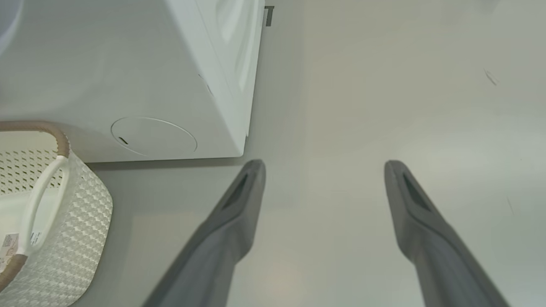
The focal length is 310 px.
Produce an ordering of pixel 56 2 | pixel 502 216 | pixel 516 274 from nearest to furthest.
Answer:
1. pixel 56 2
2. pixel 516 274
3. pixel 502 216

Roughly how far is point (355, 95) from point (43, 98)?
453 mm

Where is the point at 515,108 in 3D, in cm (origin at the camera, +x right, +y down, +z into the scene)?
(43.5, -8.1, 48.5)

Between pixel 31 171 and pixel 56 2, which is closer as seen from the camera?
pixel 56 2

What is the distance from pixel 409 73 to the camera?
56.0cm

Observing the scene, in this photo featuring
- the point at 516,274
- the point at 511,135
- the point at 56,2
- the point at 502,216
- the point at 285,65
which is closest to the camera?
the point at 56,2

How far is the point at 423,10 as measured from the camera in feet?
2.173

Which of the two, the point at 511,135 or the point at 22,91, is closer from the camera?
the point at 22,91

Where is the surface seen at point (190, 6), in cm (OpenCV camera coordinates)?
(-8.0, -14.4, 29.8)

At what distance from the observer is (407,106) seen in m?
0.516

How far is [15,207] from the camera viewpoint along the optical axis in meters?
0.508

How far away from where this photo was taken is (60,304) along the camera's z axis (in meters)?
0.387

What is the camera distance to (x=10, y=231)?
48.6 cm

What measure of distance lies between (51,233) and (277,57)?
465mm

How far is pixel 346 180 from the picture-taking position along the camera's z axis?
451 millimetres

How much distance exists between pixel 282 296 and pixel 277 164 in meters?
0.189

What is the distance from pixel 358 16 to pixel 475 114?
13.79 inches

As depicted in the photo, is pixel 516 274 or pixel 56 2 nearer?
pixel 56 2

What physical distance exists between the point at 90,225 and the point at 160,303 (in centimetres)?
41.8

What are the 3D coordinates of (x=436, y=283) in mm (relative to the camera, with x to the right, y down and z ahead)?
(36, 28, 63)

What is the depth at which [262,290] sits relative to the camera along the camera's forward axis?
38.7cm

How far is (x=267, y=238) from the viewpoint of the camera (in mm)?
422

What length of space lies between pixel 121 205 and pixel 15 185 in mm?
171
